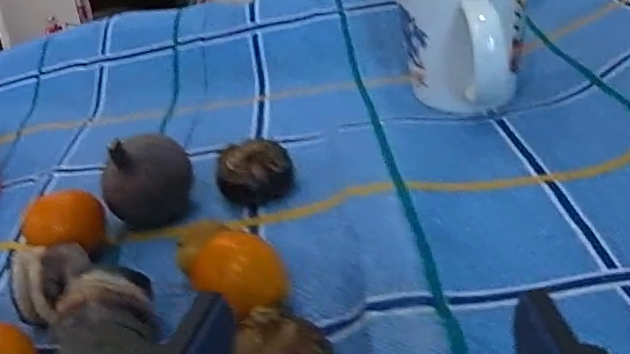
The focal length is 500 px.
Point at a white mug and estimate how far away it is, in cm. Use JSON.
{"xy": [460, 0], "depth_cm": 28.2}
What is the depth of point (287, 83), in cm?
39.8
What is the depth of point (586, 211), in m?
0.23
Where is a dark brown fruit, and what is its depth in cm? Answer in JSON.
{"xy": [256, 170], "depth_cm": 25.6}
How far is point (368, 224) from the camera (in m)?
0.23
